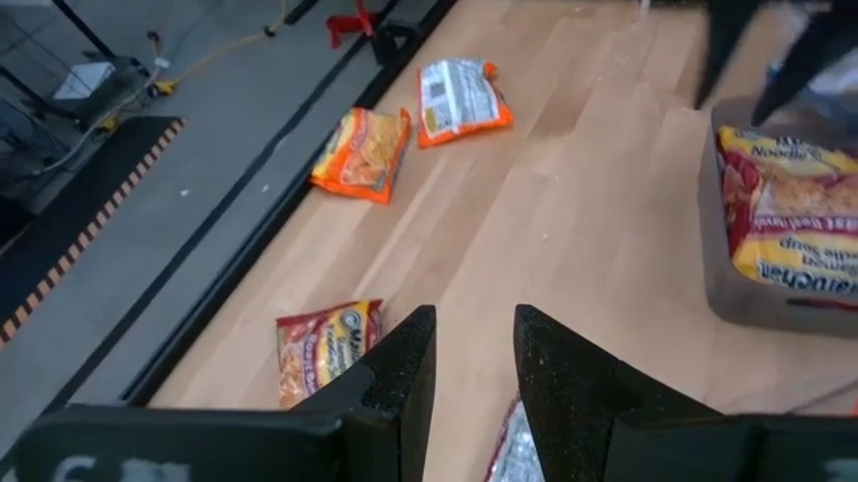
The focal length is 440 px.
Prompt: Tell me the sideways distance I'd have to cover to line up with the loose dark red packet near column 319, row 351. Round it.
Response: Centering the tool tip on the loose dark red packet near column 319, row 351 calls for a sideways translation of 4 in to the left.

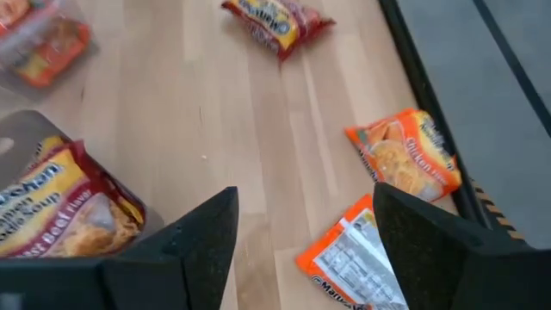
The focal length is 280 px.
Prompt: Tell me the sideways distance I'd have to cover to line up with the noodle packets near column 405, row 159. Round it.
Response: Centering the tool tip on the noodle packets near column 405, row 159 calls for a sideways translation of 6 in to the right.

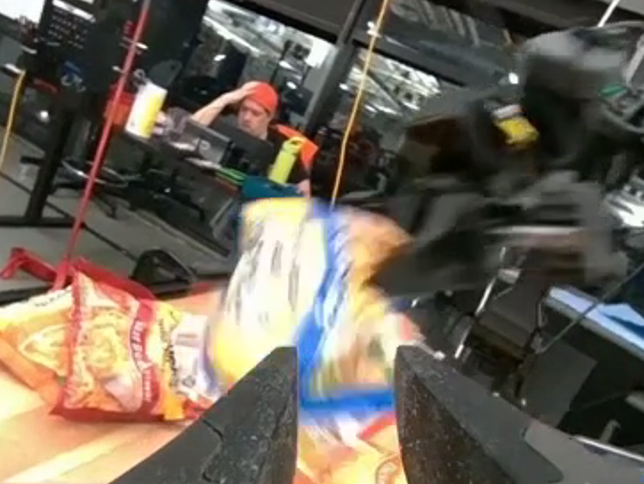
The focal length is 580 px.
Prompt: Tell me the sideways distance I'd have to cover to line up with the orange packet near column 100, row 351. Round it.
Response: Centering the tool tip on the orange packet near column 100, row 351 calls for a sideways translation of 6 in to the left.

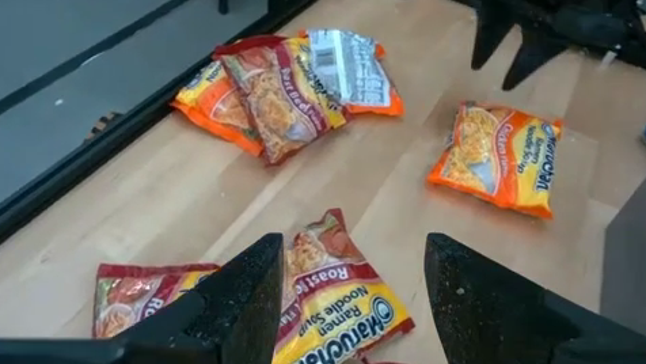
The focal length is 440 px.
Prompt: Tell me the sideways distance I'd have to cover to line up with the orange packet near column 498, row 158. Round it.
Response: Centering the tool tip on the orange packet near column 498, row 158 calls for a sideways translation of 7 in to the right.

